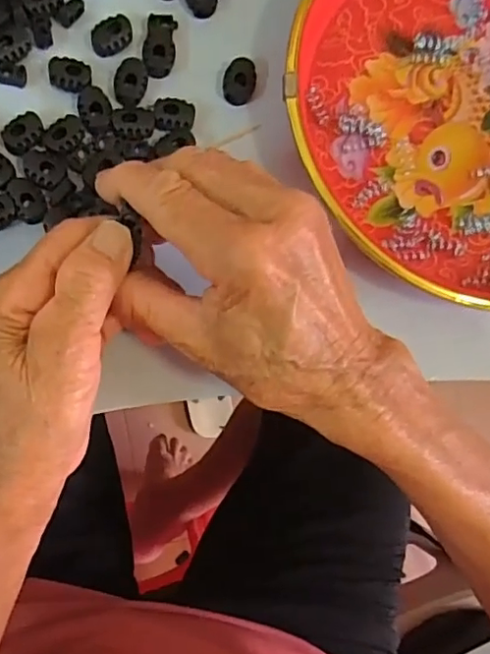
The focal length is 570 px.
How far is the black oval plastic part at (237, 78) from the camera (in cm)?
30.0
